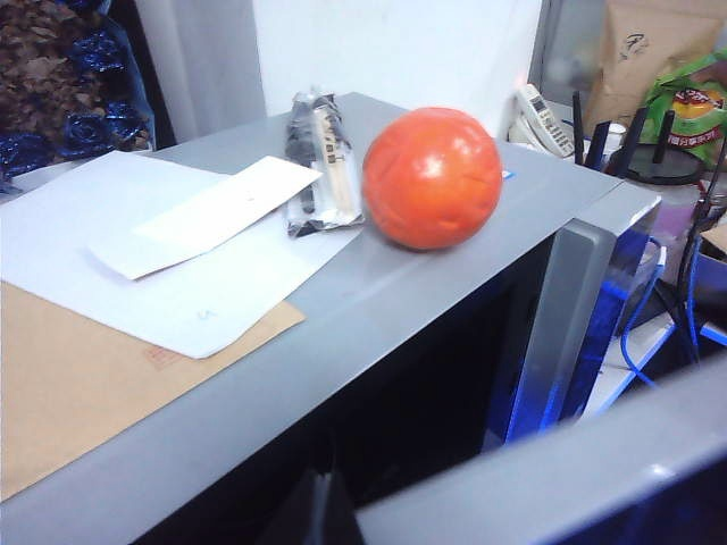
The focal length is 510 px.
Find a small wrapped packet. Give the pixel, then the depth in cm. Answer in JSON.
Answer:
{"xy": [320, 165], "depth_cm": 36.2}

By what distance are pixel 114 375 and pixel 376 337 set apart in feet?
0.376

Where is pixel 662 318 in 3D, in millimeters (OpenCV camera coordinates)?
(365, 57, 654)

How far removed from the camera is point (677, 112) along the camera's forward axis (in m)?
0.818

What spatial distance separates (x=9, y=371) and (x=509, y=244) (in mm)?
260

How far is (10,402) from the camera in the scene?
0.681 feet

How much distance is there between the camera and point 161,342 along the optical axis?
0.771 feet

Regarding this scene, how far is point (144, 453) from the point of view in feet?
0.628

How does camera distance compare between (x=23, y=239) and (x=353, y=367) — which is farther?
(x=23, y=239)

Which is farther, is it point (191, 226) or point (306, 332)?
point (191, 226)

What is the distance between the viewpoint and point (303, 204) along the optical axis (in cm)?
32.4

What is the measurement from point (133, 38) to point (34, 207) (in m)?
0.282

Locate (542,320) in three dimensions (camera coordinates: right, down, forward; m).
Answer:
(0.125, 0.035, 0.383)

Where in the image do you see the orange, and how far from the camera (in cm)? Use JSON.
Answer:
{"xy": [432, 177], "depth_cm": 25.2}

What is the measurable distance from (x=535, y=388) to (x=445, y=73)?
570 mm

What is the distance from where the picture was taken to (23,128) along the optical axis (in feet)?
1.587

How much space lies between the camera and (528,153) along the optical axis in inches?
16.17

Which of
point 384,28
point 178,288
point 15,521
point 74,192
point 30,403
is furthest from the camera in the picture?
point 384,28

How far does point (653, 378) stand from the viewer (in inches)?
27.37
